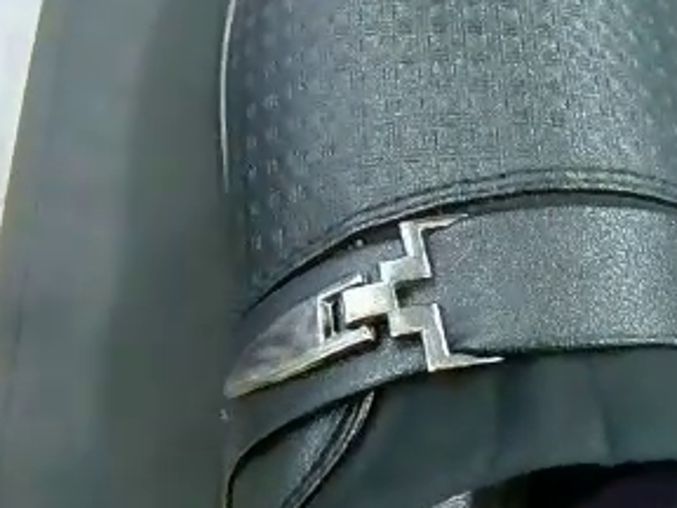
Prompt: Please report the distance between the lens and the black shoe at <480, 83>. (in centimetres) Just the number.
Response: 11.2

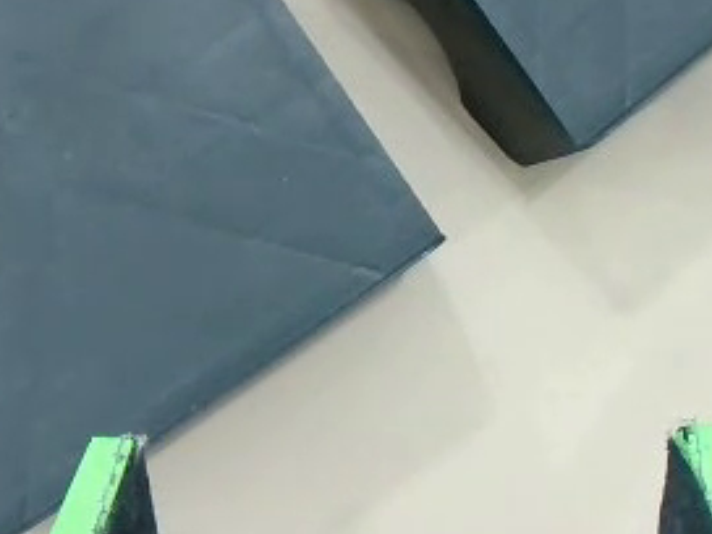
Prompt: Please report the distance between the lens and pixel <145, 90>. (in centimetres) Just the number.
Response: 32.7

